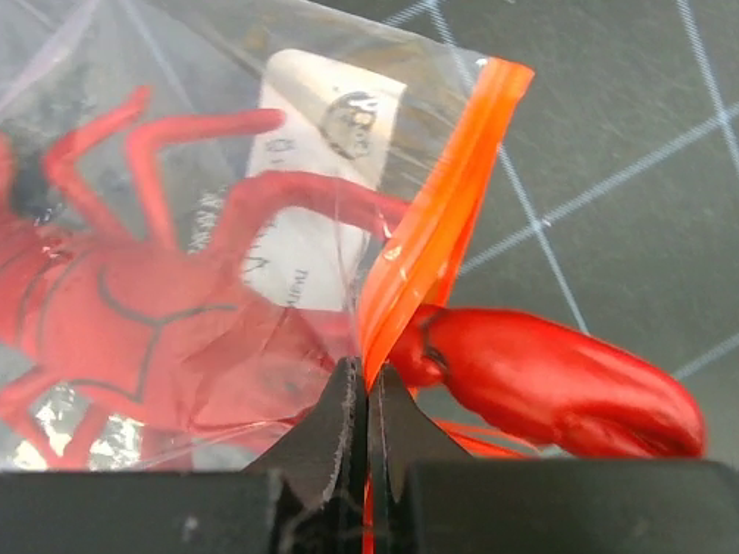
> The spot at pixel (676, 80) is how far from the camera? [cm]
26.4 cm.
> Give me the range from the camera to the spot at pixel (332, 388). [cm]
11.9 cm.
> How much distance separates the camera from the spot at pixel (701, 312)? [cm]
28.8 cm.
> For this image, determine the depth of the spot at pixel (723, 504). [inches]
1.3 in.
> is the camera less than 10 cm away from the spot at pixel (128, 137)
No.
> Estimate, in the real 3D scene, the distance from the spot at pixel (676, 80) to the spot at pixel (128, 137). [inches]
9.7 in.
